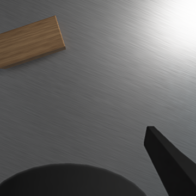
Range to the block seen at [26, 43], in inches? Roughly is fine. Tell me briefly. The range from the camera to the block seen at [26, 43] is 8 inches.
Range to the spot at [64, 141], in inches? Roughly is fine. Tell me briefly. The range from the camera to the spot at [64, 141] is 10 inches.
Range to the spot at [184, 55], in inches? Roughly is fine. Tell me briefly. The range from the camera to the spot at [184, 55] is 10 inches.
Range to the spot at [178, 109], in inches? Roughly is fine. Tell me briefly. The range from the camera to the spot at [178, 109] is 11 inches.
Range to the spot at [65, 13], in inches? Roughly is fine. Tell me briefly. The range from the camera to the spot at [65, 13] is 9 inches.
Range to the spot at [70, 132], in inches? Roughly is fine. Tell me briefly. The range from the camera to the spot at [70, 132] is 10 inches.
